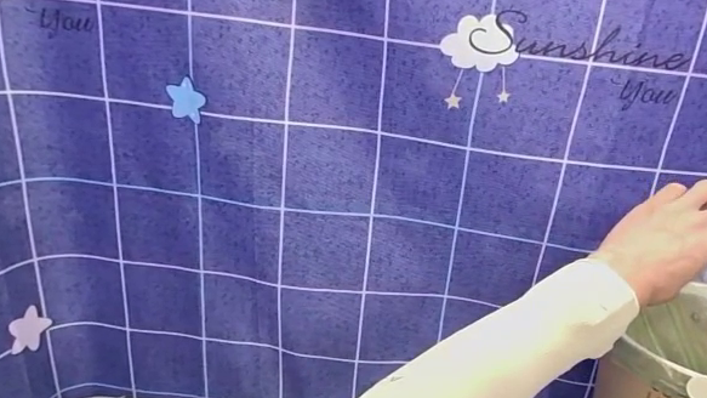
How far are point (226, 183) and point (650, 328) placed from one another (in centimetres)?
52.2

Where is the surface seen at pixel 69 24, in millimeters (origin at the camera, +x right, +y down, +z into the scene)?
(-299, -203, 689)

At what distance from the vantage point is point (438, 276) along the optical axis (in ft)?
2.332

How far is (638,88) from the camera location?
0.569m

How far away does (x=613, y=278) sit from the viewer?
38.9 centimetres

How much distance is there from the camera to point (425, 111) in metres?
0.628

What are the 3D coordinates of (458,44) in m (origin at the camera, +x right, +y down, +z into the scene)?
(0.106, -0.170, 0.588)

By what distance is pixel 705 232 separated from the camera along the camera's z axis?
425 millimetres

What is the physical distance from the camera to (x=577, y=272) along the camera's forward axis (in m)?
0.403

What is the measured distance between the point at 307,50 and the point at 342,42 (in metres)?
0.040

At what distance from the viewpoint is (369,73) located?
2.099 ft

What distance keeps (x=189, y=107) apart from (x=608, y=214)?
48.1 cm

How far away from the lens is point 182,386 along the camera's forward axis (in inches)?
32.80

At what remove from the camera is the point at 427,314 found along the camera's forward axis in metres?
0.728

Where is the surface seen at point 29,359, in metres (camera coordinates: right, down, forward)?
(-0.408, 0.229, 0.774)
